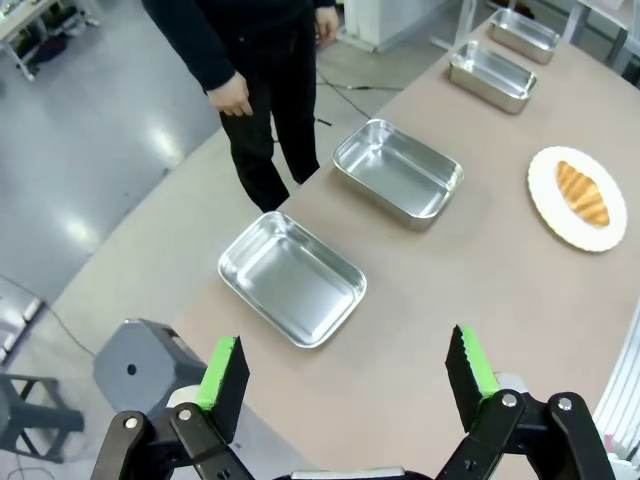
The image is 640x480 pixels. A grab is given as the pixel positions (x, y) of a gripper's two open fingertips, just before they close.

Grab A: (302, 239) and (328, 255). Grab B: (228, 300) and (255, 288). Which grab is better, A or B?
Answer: B

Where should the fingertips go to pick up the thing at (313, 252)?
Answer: [[297, 253], [319, 231]]

